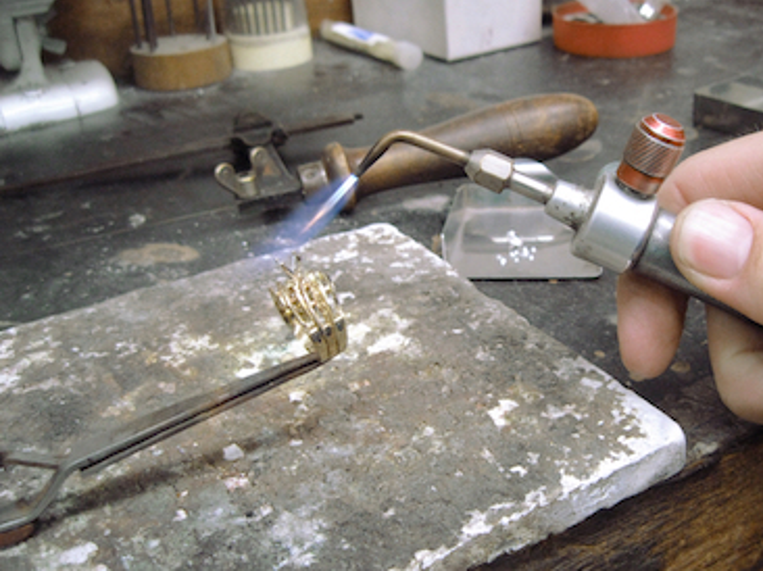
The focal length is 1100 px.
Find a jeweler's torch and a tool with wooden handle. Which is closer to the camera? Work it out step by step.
Jeweler's torch: at (634, 221), depth ≈ 28.1 cm
Tool with wooden handle: at (415, 165), depth ≈ 40.6 cm
Comparison: 28.1 < 40.6
Answer: jeweler's torch
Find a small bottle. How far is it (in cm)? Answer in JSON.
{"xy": [372, 44], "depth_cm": 60.0}
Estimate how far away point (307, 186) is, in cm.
40.3
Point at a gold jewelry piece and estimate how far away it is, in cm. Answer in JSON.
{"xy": [311, 309], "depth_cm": 27.8}
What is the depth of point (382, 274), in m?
0.341
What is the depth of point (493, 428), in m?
0.282
